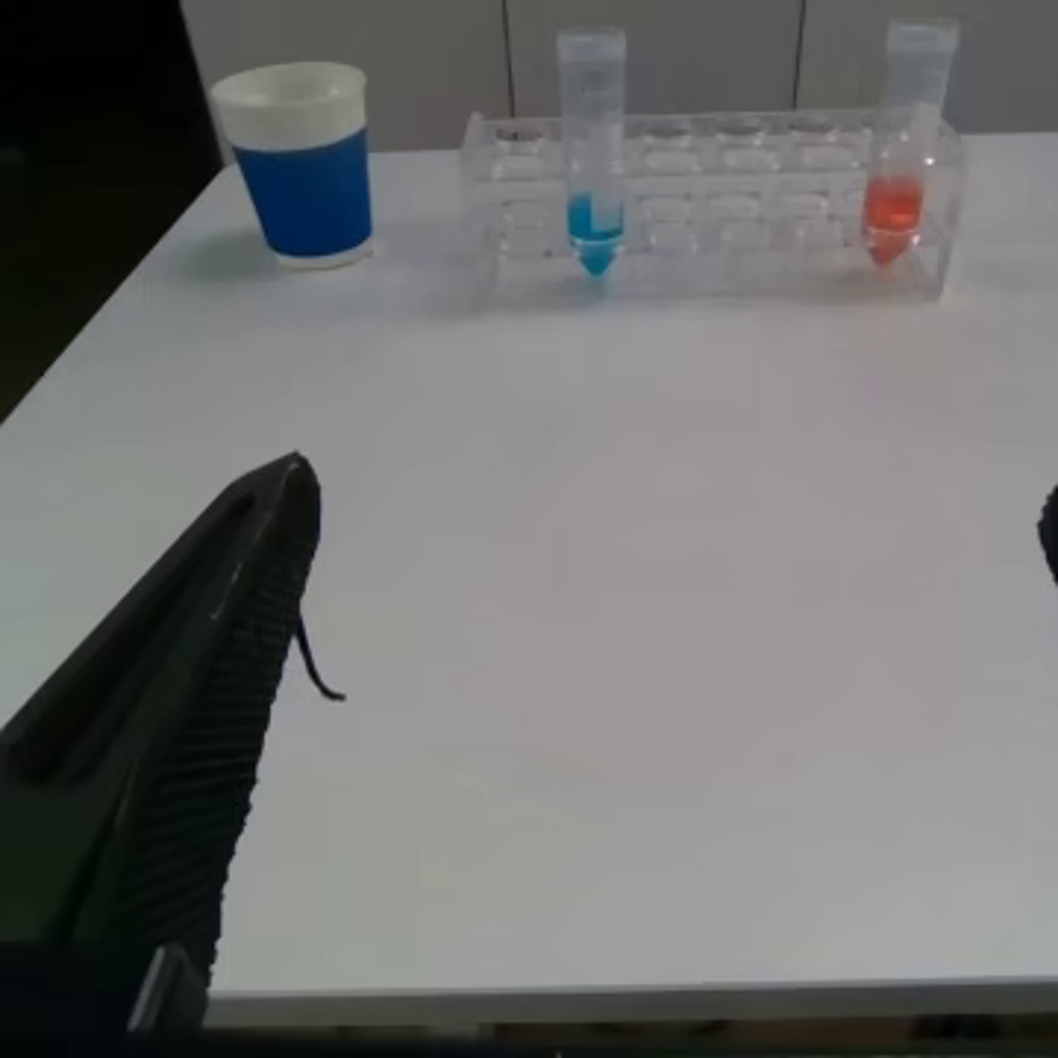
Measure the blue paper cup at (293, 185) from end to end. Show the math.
True size ≈ 10.7 cm
Opposite edges: (286, 66), (299, 266)
Size in the image = √((299 - 286)² + (266 - 66)²) = 200 px
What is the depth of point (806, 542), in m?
0.342
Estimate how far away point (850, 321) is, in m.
0.464
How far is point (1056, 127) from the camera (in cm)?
108.8
